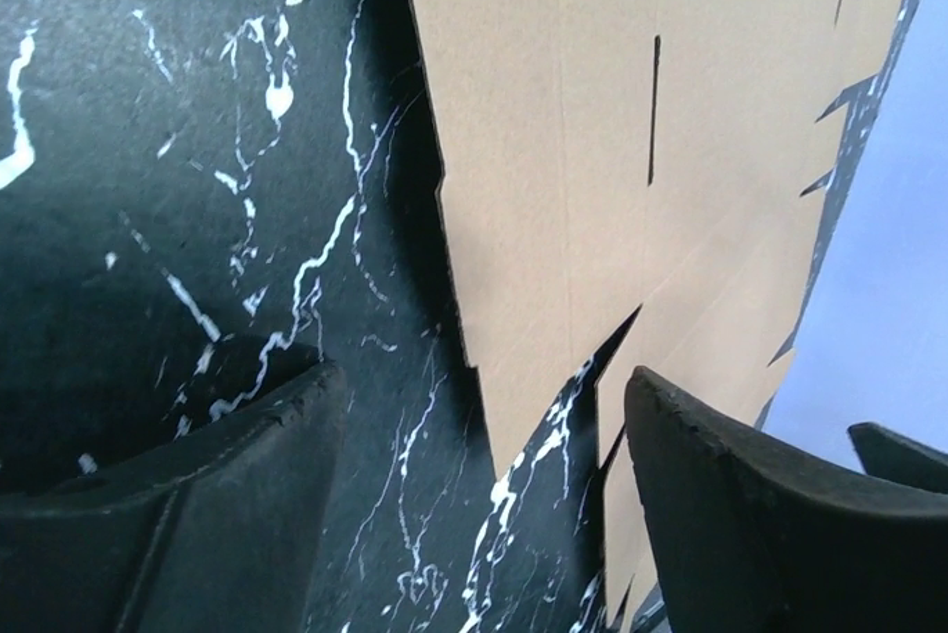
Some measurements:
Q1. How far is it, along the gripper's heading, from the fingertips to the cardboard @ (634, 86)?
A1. approximately 11.9 centimeters

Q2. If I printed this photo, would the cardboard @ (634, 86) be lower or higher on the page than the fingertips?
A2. higher

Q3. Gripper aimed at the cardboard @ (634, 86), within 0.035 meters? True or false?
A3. false

